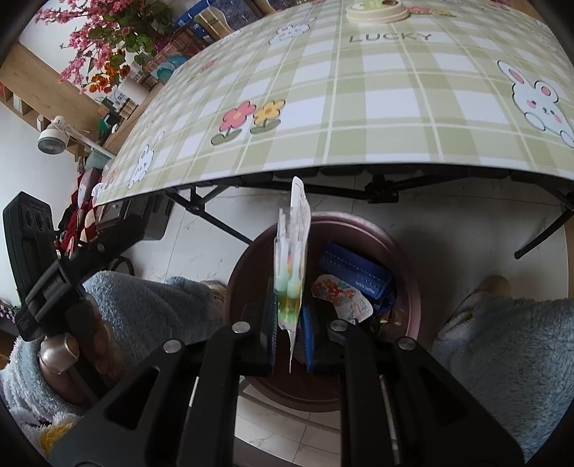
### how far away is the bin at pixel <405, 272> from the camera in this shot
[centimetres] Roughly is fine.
Approximately 22 cm

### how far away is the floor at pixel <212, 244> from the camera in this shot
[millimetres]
Approximately 844 mm

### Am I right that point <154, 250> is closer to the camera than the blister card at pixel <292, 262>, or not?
No

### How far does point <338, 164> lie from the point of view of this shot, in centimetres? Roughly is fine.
Approximately 12 cm

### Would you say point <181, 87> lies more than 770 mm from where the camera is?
No

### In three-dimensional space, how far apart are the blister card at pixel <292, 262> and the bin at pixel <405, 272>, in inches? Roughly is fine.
Approximately 7 in

